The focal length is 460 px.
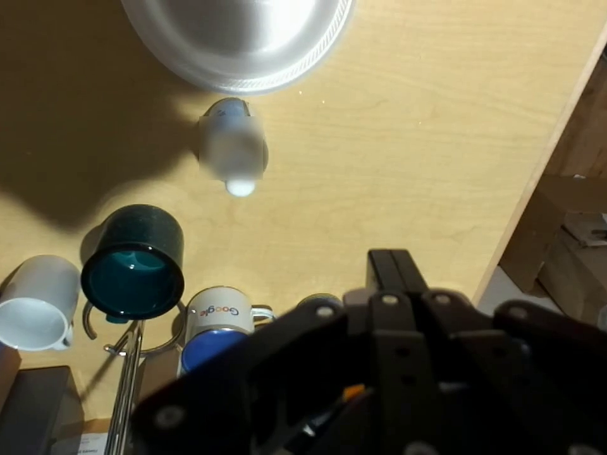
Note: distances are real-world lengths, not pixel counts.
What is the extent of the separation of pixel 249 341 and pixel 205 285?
540 millimetres

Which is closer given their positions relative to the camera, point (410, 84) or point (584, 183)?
point (410, 84)

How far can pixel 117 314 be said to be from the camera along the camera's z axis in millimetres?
512

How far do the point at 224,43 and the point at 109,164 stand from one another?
0.183m

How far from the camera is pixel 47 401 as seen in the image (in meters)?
0.612

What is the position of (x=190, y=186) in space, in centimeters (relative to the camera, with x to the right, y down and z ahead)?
(-13.3, -4.9, 54.4)

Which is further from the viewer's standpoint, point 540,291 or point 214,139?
point 540,291

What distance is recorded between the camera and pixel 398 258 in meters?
0.159

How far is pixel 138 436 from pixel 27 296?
0.496 metres

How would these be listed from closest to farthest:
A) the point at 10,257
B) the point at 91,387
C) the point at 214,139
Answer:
1. the point at 214,139
2. the point at 10,257
3. the point at 91,387

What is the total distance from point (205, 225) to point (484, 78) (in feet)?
1.236

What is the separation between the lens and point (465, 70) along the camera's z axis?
1.736 ft

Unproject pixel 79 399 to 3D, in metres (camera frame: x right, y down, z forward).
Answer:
(-0.341, 0.261, 0.705)

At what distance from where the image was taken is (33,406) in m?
0.603

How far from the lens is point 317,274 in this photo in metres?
0.655

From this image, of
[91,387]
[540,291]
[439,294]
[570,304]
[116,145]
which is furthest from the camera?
[540,291]

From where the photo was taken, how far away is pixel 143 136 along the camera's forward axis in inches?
19.78

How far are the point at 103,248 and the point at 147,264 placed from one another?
0.109 metres

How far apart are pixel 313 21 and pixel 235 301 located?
360 mm

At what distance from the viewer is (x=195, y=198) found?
1.822 ft

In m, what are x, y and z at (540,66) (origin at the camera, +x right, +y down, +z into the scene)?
(0.276, -0.189, 0.542)

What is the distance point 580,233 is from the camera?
4.734 ft
